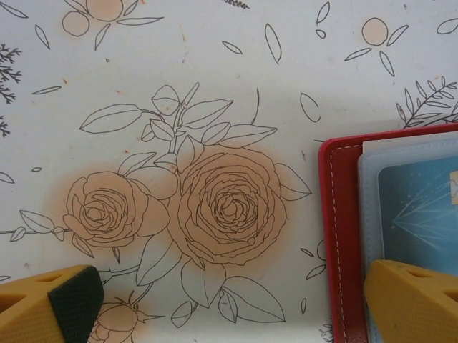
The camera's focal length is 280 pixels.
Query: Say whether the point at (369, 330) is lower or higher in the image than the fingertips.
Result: Lower.
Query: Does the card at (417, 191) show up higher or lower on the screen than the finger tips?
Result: Higher.
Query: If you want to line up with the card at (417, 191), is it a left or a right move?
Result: Right.
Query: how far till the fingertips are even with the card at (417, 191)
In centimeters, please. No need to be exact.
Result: 1 cm.
